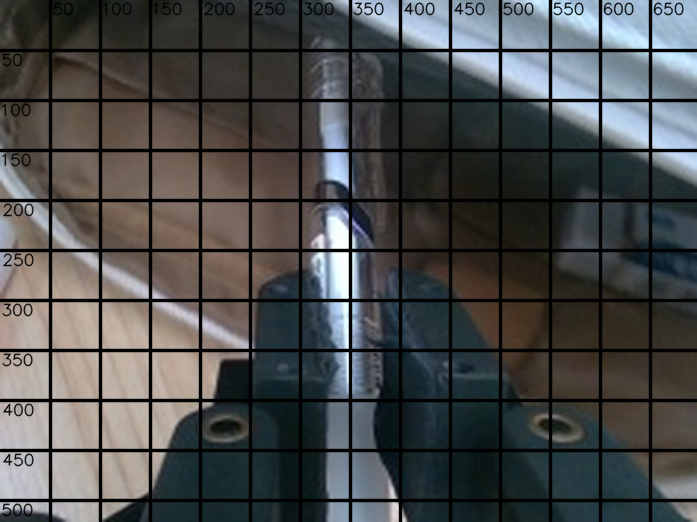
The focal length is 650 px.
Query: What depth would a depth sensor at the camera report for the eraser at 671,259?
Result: 5.6 in.
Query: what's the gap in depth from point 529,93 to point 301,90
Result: 2.9 in.
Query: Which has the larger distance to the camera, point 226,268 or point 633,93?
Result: Point 226,268.
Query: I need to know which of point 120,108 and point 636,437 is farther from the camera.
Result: Point 120,108.
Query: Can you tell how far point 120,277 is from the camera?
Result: 6.0 in.
